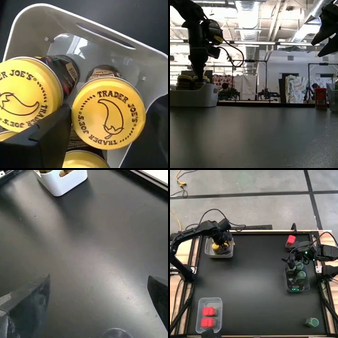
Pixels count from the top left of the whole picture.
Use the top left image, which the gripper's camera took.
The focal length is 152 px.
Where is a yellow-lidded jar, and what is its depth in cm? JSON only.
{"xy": [107, 111], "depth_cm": 9.1}
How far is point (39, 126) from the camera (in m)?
0.07
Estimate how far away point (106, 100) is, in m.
0.09
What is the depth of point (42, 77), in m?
0.09
